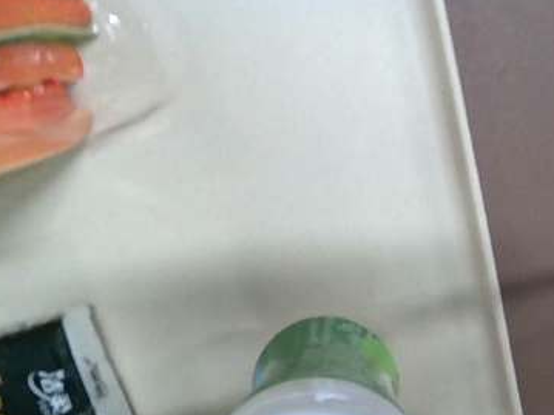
### What's the camera depth reading for point 482,187? In meters, please.
0.221 meters

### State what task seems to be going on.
Possibly handling packaged items on a tray

### How far off is the black packet at 2,403 from whoever took this picture? In meters, please.
0.221 meters

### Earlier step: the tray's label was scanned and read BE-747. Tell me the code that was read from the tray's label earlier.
The tray's label read BE-747.

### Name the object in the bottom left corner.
A black packet with white writing

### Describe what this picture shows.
A pale tray seen from above holds a dark packet, a green and white container and some orange-red items in clear plastic, with a brown surface beyond its edge.

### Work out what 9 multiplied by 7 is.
9 multiplied by 7 is 63.

